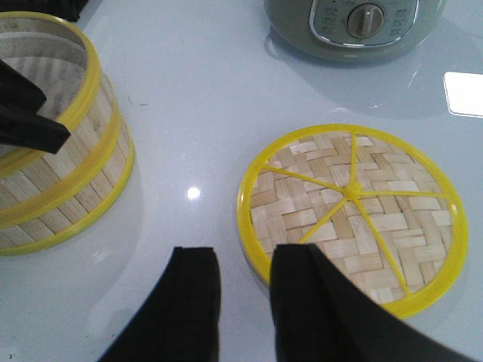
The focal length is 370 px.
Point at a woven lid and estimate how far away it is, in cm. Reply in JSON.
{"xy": [351, 190], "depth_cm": 35.4}
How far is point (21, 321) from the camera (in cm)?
33.6
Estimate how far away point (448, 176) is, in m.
0.410
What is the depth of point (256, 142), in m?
0.446
